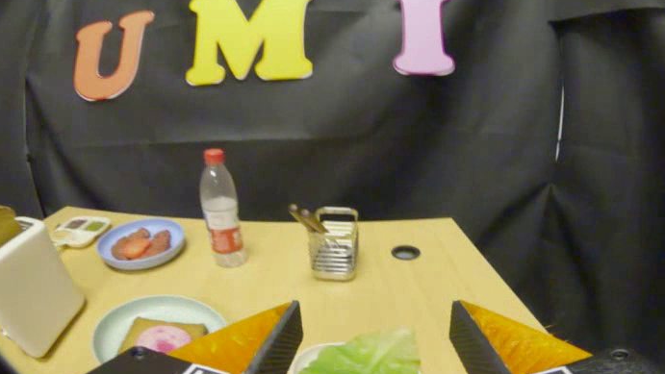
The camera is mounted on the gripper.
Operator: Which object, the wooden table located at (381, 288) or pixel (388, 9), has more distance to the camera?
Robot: pixel (388, 9)
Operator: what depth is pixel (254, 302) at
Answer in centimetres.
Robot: 45
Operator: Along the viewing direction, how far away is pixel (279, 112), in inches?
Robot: 32
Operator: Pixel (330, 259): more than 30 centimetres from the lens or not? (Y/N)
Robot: Y
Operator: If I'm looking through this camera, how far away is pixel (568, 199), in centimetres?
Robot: 72
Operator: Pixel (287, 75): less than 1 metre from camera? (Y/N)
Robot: Y
